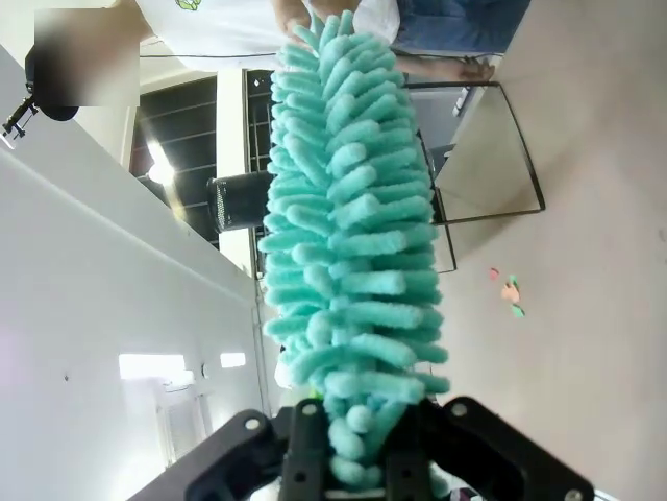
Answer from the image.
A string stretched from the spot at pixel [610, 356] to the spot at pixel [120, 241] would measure 2.93 m.
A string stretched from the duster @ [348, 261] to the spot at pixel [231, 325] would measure 5.15 m.
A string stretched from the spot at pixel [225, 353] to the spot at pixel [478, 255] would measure 4.34 m.
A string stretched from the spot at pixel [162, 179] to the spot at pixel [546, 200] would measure 5.34 m.
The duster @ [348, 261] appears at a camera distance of 0.11 m.
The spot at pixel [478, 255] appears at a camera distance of 0.68 m.
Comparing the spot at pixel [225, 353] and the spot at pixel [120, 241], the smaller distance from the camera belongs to the spot at pixel [120, 241].
